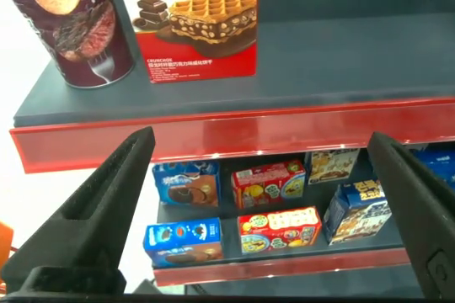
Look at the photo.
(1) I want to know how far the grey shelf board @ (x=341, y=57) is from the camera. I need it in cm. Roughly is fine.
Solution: About 24 cm
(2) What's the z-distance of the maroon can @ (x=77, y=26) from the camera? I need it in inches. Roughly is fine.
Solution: About 7 in
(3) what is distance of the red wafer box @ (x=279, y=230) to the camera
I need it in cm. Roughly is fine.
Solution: About 41 cm
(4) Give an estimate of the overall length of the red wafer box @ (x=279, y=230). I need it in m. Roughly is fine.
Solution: About 0.12 m
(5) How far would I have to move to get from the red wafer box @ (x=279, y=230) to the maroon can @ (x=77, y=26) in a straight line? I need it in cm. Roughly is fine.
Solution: About 34 cm
